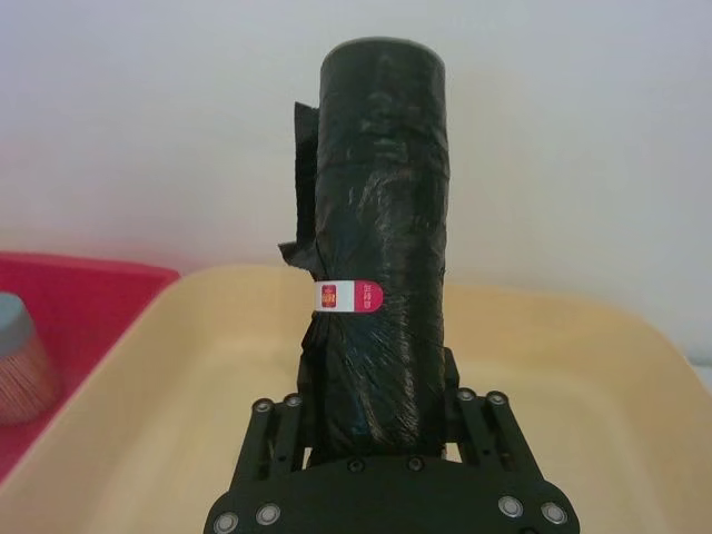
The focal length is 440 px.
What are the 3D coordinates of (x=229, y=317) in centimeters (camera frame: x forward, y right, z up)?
(35.3, -10.4, -4.1)

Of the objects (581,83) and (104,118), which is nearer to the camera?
(581,83)

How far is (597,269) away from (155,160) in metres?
0.376

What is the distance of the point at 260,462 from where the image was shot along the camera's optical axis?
0.386ft

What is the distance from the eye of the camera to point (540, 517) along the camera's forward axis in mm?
97

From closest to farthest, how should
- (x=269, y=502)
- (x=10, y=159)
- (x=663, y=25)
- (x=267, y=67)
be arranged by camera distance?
(x=269, y=502) → (x=663, y=25) → (x=267, y=67) → (x=10, y=159)

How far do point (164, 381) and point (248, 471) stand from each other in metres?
0.222

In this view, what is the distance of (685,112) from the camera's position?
0.270 m

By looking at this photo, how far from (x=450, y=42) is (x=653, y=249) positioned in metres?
0.224

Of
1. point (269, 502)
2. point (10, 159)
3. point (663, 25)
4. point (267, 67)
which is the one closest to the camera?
point (269, 502)

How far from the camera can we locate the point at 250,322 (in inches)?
14.15

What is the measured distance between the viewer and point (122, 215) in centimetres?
40.0

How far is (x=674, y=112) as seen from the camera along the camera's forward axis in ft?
0.889

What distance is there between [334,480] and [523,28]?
269mm

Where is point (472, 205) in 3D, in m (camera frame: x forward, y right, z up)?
(0.330, 0.086, 0.047)

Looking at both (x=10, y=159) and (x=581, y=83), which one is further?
(x=10, y=159)

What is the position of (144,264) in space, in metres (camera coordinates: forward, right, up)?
(0.423, -0.208, 0.003)

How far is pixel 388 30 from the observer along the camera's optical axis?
0.903ft

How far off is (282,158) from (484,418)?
25.8 centimetres

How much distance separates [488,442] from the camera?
5.05 inches

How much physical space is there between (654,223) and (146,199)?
415mm

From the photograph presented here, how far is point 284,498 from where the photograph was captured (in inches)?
3.93

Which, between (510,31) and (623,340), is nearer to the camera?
(510,31)
